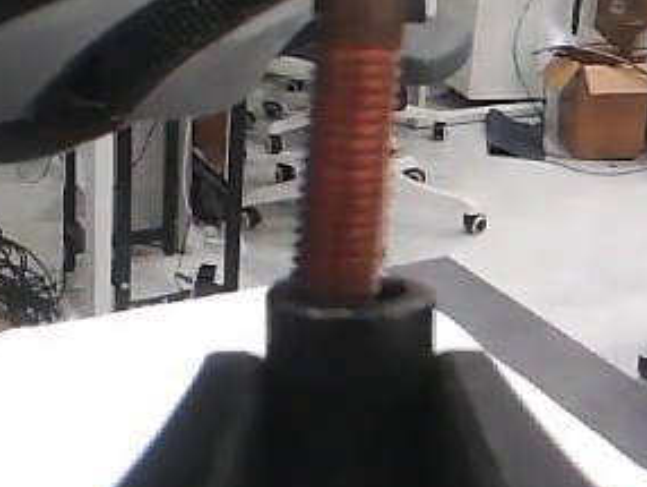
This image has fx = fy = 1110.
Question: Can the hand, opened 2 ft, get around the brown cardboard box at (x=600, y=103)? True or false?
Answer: true

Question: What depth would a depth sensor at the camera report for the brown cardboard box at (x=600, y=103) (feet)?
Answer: Maybe 11.4 ft.

